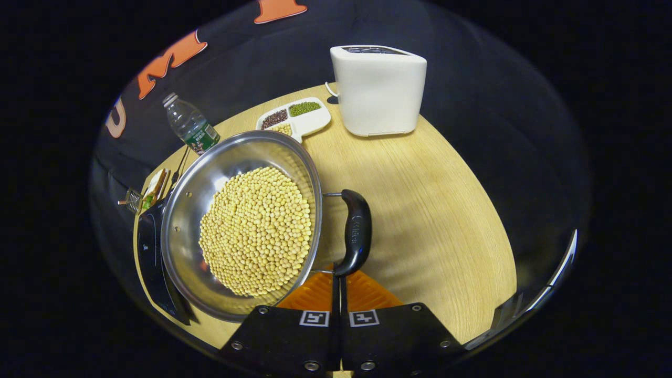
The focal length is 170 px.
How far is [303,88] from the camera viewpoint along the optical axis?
1.469 feet

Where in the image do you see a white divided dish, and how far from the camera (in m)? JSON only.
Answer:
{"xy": [310, 122], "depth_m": 0.290}

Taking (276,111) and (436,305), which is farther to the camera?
(276,111)

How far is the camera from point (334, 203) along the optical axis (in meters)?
0.21

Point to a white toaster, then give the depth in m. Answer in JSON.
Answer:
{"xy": [379, 92], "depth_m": 0.175}

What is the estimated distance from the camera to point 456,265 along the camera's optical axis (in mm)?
139

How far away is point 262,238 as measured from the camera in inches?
7.33

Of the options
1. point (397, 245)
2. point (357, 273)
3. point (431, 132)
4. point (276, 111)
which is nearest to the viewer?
point (357, 273)

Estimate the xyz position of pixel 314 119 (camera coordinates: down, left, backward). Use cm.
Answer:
(-16.1, 4.3, -29.2)

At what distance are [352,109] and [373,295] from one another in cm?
24.0

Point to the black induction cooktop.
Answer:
(149,252)

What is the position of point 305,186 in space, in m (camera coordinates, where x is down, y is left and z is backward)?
(-0.009, 0.037, -0.198)

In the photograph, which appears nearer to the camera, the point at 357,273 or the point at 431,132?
the point at 357,273

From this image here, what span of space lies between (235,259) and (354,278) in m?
0.16

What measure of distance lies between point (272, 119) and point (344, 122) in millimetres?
192

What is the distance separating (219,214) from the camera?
215mm

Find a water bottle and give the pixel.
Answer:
(190, 125)

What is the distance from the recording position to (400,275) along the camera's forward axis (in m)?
0.15

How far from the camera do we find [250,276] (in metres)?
0.16

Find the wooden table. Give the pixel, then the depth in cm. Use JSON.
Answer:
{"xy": [430, 210], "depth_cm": 18.1}

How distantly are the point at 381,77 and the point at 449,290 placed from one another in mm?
294

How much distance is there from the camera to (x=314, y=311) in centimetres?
6.5
